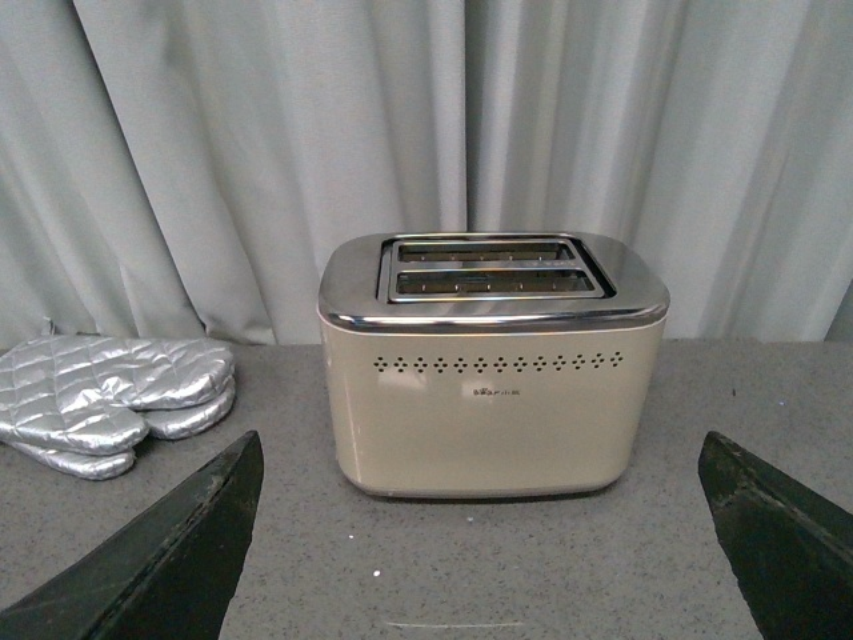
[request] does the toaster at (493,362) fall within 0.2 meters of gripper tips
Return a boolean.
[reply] False
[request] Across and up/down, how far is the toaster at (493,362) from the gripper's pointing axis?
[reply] Right 0.035 meters; down 0.128 meters
